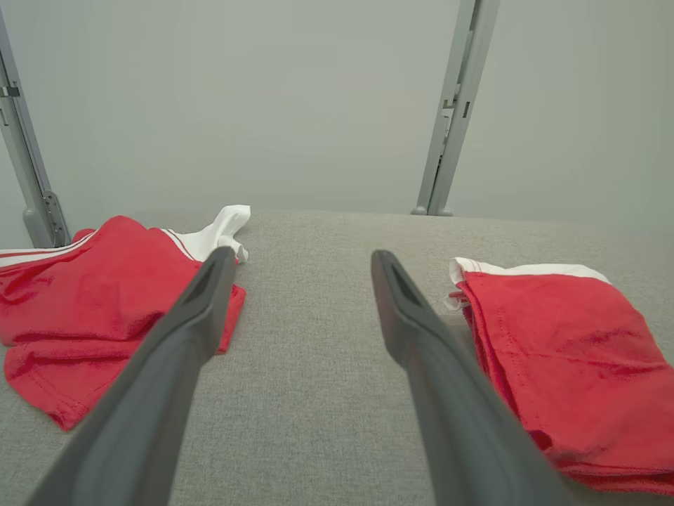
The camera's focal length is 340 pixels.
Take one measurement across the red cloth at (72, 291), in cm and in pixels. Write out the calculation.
Actual size: about 19.1 cm
Edges: (6, 377), (129, 219)
Apparent size = sqrt((129 - 6)^2 + (377 - 219)^2) = 200 px
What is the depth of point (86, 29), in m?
0.707
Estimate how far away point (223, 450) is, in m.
0.217
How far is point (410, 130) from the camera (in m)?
0.796
